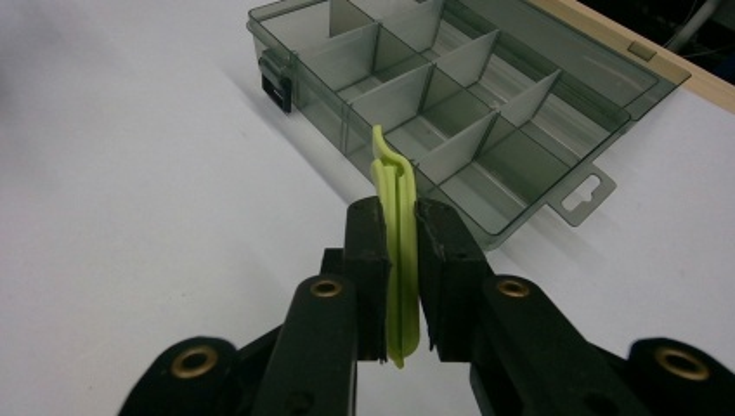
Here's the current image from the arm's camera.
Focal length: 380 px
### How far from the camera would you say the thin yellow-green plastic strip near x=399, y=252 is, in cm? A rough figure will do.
It's roughly 9 centimeters from the lens.

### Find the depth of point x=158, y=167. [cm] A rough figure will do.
21 centimeters or so.

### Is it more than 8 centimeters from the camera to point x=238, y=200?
Yes

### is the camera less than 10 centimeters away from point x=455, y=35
No

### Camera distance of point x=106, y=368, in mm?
The depth is 152 millimeters.

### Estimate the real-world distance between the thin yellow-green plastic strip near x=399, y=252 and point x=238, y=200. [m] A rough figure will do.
I get 0.14 meters.

